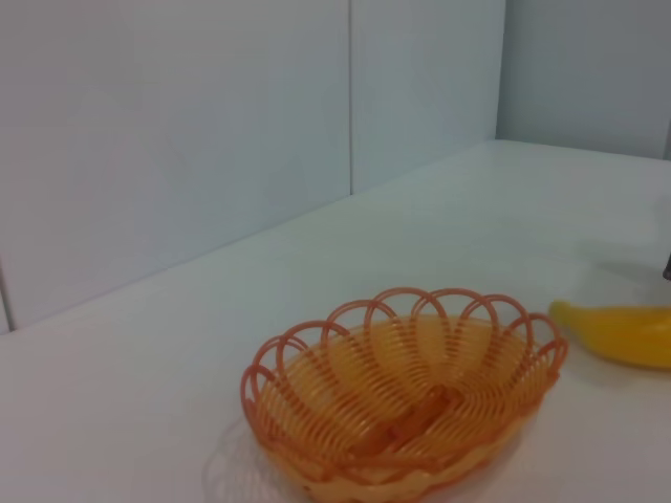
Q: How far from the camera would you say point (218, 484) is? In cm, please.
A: 30.2cm
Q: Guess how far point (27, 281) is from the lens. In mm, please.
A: 433mm
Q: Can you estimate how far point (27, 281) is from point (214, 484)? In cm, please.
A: 21.7cm
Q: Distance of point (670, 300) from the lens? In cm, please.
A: 45.9cm
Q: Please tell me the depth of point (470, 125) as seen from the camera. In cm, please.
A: 87.2cm
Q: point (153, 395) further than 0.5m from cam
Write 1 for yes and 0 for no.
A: 0
